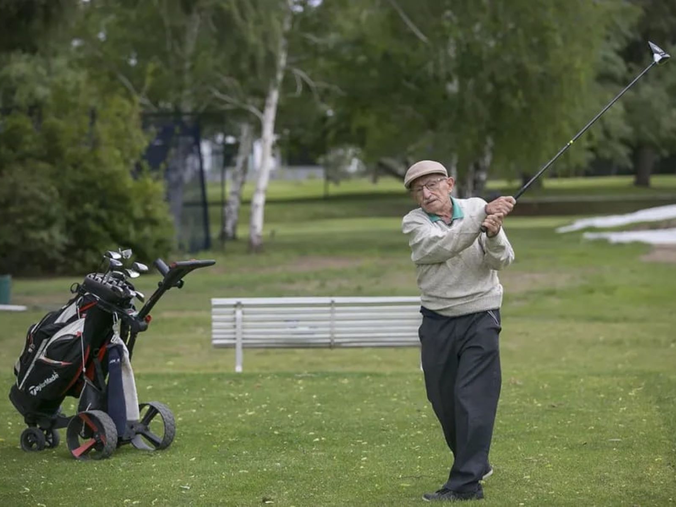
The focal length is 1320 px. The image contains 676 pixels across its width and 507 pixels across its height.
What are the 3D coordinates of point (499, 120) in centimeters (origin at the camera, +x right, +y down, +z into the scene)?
(398, -327, 3236)

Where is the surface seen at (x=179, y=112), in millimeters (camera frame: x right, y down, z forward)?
(-3583, -3192, 29765)

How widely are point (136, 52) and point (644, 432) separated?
25.7 metres

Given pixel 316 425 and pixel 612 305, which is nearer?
pixel 316 425

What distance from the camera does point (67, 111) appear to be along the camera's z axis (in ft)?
83.9

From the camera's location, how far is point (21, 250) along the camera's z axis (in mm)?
24712

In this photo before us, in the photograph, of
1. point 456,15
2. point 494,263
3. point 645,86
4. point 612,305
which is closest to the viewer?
point 494,263

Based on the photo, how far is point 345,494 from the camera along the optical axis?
663 cm

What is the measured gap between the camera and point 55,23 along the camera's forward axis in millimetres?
17609

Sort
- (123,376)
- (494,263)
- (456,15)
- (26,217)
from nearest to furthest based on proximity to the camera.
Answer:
(494,263) → (123,376) → (26,217) → (456,15)

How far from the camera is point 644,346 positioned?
575 inches

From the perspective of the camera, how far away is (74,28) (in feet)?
78.9

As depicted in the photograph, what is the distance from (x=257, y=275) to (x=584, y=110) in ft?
40.8

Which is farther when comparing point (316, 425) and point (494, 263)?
point (316, 425)

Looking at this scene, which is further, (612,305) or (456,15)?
(456,15)

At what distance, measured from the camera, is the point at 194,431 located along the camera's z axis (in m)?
8.76

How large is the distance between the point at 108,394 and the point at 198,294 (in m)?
13.4

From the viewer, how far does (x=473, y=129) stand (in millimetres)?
32050

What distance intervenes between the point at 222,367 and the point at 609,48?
3978cm

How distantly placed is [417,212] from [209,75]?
26.7 metres

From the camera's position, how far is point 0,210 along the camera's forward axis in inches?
949

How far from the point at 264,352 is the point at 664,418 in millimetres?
7073

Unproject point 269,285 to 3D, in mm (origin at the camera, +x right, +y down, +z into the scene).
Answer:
(-1168, 544, 22599)
